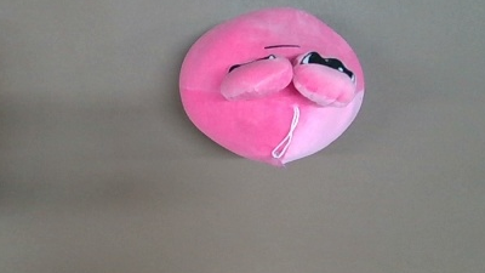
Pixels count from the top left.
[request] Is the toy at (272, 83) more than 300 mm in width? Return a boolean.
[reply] False
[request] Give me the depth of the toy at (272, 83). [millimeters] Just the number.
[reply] 380
